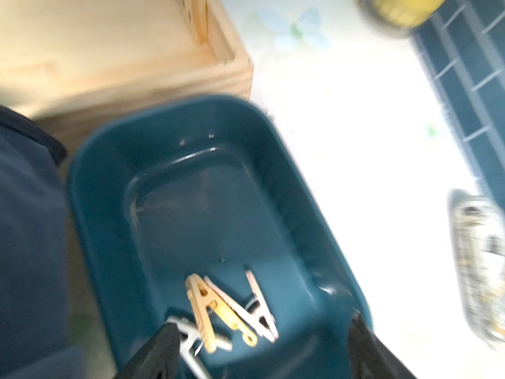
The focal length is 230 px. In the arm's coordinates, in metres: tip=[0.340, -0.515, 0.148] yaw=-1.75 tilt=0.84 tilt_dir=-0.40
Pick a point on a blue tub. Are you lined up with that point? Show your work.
Blue tub: pixel (191, 197)
Going straight down, the gripper lands at: (232, 301)
Gap right in the image ≈ -0.044 m
Gap up in the image ≈ 0.093 m
Image right, in the arm's axes = (cos(yaw), sin(yaw)) = (cos(-1.75), sin(-1.75)) = (-0.178, -0.984)
Image up, in the arm's axes = (-sin(yaw), cos(yaw)) = (0.984, -0.178)
Move = gap right * image right + gap up * image up = -0.044 * (-0.178, -0.984) + 0.093 * (0.984, -0.178) = (0.099, 0.027) m
Goal = tip + move = (0.340, -0.515) + (0.099, 0.027) = (0.439, -0.488) m
Length of the move = sqrt(0.099^2 + 0.027^2) = 0.103 m
Lined up (within 0.02 m)? 0.103 >= 0.02, so no
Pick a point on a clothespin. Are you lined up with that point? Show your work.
Clothespin: pixel (202, 296)
Going straight down, the gripper lands at: (232, 301)
Gap right in the image ≈ -0.026 m
Gap up in the image ≈ 0.004 m
Image right, in the arm's axes = (cos(yaw), sin(yaw)) = (cos(-1.75), sin(-1.75)) = (-0.178, -0.984)
Image up, in the arm's axes = (-sin(yaw), cos(yaw)) = (0.984, -0.178)
Move = gap right * image right + gap up * image up = -0.026 * (-0.178, -0.984) + 0.004 * (0.984, -0.178) = (0.009, 0.025) m
Goal = tip + move = (0.340, -0.515) + (0.009, 0.025) = (0.349, -0.490) m
Length of the move = sqrt(0.009^2 + 0.025^2) = 0.027 m
Lined up (within 0.02 m)? 0.027 >= 0.02, so no
